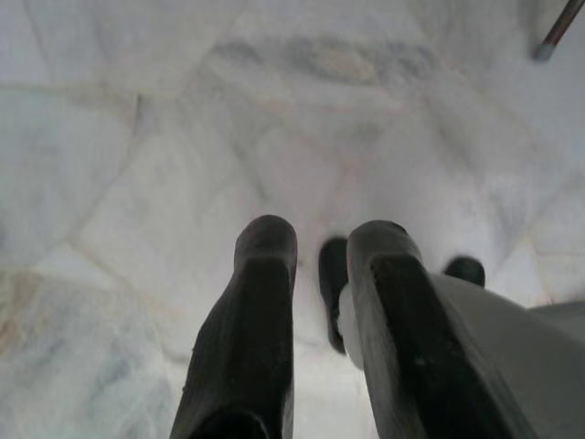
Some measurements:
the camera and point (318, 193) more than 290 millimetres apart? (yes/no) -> yes
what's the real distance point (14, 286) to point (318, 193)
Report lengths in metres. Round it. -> 0.53 metres
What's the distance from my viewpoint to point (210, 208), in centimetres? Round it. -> 62 centimetres
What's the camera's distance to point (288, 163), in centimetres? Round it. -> 62 centimetres
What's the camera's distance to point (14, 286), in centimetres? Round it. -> 62 centimetres
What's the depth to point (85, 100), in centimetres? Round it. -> 62 centimetres
